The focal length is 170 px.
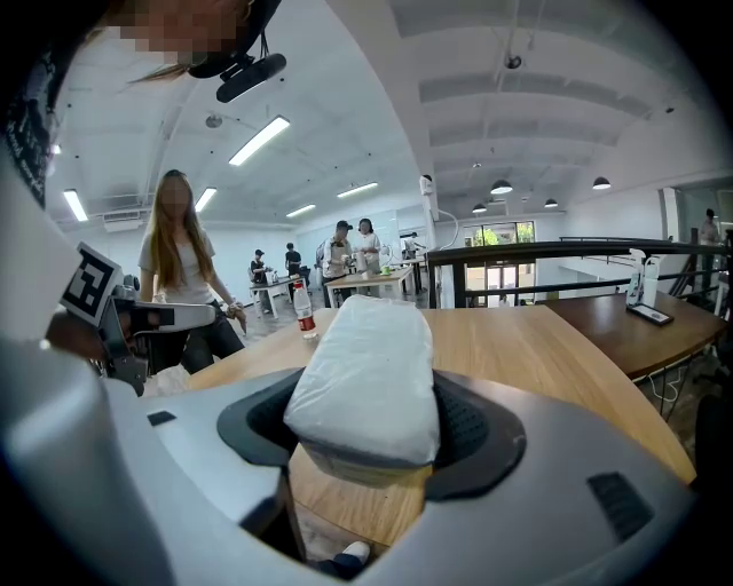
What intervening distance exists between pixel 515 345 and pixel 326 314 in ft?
2.794

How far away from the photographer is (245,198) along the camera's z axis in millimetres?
4318

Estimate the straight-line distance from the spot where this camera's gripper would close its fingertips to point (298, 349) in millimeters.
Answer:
562

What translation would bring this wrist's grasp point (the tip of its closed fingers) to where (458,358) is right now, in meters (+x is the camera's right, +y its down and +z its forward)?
(0.242, 0.132, 0.298)

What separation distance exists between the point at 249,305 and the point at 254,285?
4.516ft

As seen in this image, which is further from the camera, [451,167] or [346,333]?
[451,167]

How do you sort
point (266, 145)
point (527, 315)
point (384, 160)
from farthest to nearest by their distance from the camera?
point (384, 160) > point (266, 145) > point (527, 315)

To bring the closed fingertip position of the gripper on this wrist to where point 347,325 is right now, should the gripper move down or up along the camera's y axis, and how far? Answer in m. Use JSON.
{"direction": "up", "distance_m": 0.032}

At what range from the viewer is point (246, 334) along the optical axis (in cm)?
274.3

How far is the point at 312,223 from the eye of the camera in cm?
566.9

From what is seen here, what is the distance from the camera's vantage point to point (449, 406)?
62mm

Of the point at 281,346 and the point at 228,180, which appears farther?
the point at 228,180

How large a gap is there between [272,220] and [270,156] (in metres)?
2.616

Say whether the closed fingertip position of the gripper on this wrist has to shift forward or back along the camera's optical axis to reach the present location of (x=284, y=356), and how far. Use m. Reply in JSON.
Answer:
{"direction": "forward", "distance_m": 0.432}

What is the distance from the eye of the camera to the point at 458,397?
5.7cm

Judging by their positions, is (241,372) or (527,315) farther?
(527,315)

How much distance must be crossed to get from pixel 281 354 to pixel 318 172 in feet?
16.310

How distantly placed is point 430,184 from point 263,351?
110.8cm

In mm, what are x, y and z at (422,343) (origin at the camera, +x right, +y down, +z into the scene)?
(27, 29, 84)

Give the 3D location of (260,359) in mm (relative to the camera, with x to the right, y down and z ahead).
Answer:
(-377, 252, 524)

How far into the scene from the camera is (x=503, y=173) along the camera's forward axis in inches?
151.87

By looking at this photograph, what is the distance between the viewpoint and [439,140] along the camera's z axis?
2.997 meters

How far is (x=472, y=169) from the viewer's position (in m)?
4.018

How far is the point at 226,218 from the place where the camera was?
13.572 feet

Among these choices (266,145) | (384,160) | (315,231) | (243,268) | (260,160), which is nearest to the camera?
(266,145)

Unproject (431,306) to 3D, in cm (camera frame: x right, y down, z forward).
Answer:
(34.9, 10.1, 93.2)

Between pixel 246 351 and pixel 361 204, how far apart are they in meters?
5.445
